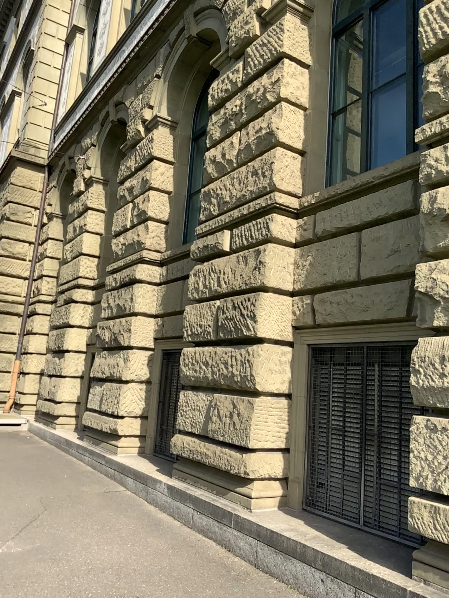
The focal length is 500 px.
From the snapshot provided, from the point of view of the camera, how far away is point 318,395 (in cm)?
482

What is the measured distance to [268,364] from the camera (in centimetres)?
476

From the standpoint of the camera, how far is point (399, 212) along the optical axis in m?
4.10

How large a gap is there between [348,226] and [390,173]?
0.59 m

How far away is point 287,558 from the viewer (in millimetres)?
3814

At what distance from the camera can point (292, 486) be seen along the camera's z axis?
473 centimetres

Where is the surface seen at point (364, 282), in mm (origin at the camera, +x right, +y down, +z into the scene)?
(1206, -85, 4293)

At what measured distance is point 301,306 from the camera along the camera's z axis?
489 cm

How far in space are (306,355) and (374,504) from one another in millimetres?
1441

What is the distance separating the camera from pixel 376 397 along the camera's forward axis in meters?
4.27

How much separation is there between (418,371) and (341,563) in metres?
1.41

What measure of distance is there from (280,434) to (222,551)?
1103 millimetres

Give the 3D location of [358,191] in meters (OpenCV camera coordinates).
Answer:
(1.21, -0.91, 4.53)

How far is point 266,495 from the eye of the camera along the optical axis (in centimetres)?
457

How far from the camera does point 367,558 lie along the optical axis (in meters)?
3.40

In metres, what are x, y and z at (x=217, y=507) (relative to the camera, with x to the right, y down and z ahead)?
(-0.06, 2.01, 4.72)
